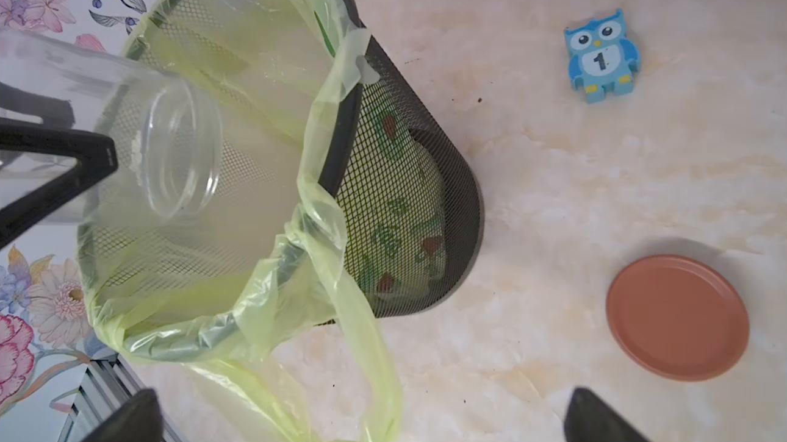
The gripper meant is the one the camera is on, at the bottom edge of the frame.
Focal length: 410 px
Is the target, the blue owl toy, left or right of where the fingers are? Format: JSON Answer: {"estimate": "right"}
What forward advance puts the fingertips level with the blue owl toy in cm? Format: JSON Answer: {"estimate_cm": 30.9}
